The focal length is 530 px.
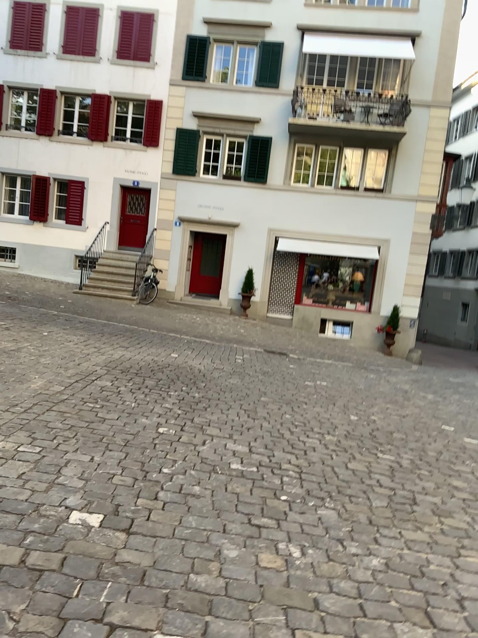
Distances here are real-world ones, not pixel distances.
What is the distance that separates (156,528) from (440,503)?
198 centimetres

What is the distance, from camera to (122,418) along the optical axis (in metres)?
4.25

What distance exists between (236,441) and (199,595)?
2.05 meters

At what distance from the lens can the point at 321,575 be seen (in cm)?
239

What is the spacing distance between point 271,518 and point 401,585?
2.40 feet

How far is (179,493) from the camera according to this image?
9.88ft

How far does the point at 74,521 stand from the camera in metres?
2.51

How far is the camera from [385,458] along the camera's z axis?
14.2ft

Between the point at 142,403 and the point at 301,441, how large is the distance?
57.5 inches

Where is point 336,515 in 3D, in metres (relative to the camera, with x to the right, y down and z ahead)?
(0.56, 1.17, 3.05)

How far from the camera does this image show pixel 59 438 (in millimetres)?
3576

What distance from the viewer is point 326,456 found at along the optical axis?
413 cm

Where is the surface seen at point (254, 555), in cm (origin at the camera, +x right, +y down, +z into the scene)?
(7, 113, 245)

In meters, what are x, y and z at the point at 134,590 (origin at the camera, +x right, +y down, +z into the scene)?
(-0.40, 1.09, 2.07)

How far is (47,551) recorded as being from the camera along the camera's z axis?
2240 millimetres

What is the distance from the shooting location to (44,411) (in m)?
4.14
